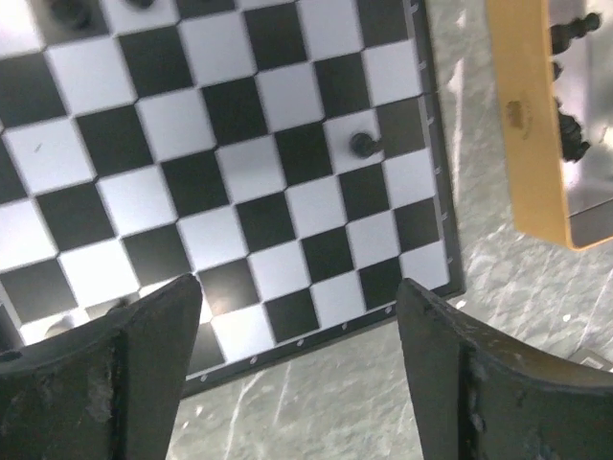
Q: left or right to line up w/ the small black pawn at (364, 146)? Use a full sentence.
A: With respect to the fingers, the small black pawn at (364, 146) is located on the right.
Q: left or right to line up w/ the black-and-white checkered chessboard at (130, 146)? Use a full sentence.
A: With respect to the fingers, the black-and-white checkered chessboard at (130, 146) is located on the left.
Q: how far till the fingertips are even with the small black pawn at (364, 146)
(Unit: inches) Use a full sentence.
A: Along the gripper's pointing direction, the small black pawn at (364, 146) lies ahead of the fingertips by 4.5 in.
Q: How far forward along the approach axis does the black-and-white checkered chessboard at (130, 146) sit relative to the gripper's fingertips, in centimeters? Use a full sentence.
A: Along the tool axis, the black-and-white checkered chessboard at (130, 146) sits beyond the tool tip by 8.8 cm.
